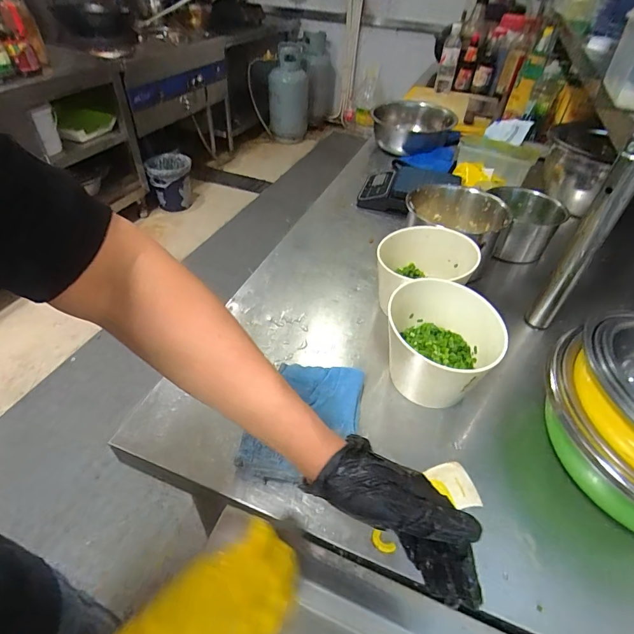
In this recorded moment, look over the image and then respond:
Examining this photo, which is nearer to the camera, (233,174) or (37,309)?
(37,309)

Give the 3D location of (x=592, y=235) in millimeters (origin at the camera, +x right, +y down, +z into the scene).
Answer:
(362, -108, 510)

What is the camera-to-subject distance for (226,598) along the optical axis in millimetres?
301

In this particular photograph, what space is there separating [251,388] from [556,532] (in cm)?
35.6

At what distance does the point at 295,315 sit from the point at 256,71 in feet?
7.56

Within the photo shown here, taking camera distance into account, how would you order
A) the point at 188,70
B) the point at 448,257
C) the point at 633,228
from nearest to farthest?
the point at 448,257
the point at 633,228
the point at 188,70

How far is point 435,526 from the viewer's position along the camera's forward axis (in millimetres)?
258

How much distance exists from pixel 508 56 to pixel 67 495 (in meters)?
2.42

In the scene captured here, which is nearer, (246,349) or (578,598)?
(246,349)

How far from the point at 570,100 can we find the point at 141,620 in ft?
4.68

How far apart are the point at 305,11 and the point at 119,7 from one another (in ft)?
3.32

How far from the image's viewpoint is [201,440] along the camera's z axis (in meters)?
0.46

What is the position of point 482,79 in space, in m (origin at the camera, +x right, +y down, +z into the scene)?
(0.843, -1.205, 1.971)

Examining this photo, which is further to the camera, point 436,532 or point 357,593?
point 357,593

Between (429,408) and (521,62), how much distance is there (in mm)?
1696

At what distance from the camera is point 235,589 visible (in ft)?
1.00

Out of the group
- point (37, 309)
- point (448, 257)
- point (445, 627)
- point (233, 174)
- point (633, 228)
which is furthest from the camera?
point (233, 174)

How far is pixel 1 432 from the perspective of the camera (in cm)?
122.6

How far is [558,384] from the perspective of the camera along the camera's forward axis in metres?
0.46

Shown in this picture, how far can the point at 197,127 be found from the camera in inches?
93.34

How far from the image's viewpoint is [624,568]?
0.38 metres

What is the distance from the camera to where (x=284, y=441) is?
291 mm

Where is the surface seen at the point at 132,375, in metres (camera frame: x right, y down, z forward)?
(-0.704, 0.222, 1.476)
